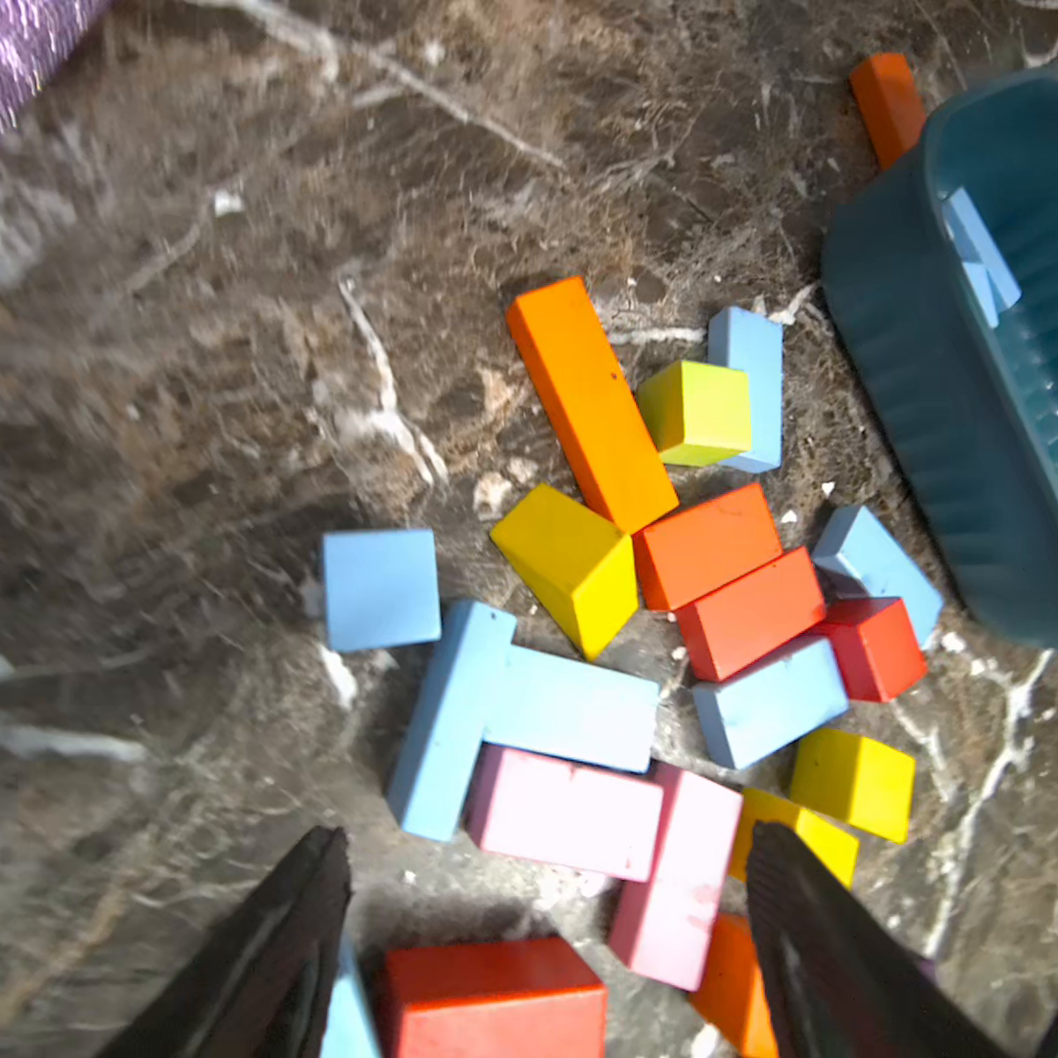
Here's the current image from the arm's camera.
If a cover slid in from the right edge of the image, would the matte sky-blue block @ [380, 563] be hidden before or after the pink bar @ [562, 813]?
after
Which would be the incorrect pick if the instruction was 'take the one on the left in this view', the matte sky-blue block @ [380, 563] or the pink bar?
the pink bar
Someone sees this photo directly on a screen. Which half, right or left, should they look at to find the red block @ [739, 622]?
right
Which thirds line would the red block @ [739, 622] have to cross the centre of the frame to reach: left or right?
left
